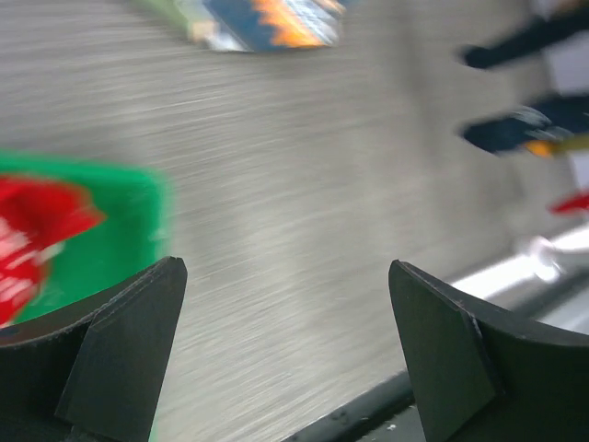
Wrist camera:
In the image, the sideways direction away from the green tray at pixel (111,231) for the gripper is right.
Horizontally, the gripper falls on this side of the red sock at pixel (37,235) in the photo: right
